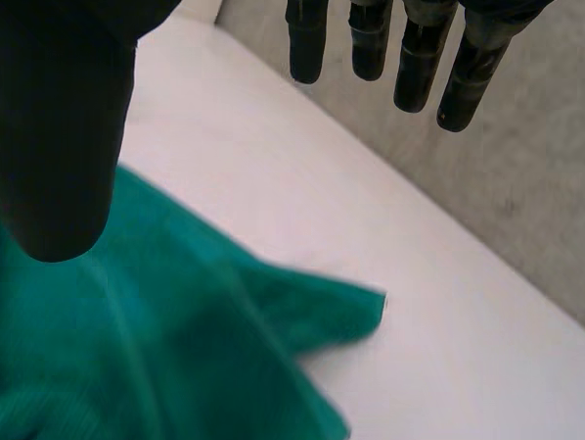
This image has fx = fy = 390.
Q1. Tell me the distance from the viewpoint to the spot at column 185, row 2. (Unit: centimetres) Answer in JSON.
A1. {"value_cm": 84.3}

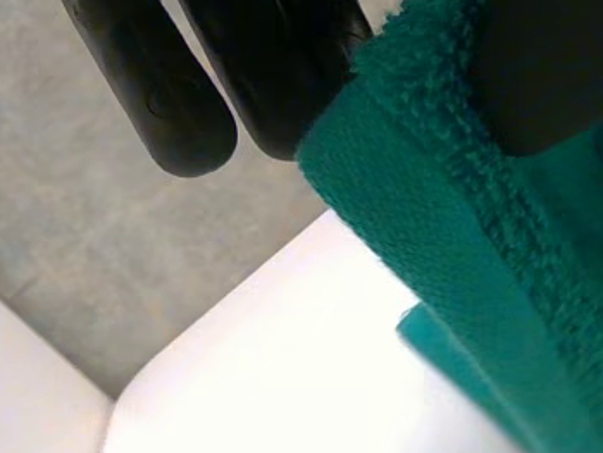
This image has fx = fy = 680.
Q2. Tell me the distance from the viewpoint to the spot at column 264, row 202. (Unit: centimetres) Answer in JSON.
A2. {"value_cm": 68.5}

